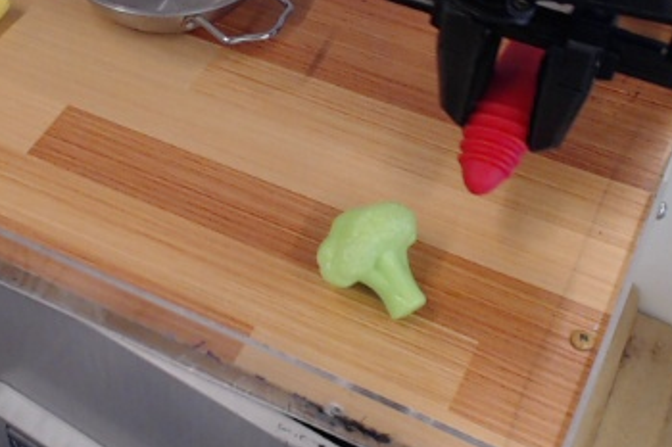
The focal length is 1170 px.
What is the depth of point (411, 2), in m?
0.40
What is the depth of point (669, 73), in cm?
36.8
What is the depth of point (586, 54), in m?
0.37
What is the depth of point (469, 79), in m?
0.40
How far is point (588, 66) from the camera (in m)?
0.37
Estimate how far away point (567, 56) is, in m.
0.37
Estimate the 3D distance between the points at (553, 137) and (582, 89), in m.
0.03
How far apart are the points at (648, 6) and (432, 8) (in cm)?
7.1
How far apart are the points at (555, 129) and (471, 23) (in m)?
0.05
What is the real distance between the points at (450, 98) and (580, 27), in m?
0.05
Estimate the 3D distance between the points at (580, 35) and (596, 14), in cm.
0.9
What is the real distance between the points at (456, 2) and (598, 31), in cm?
4.5
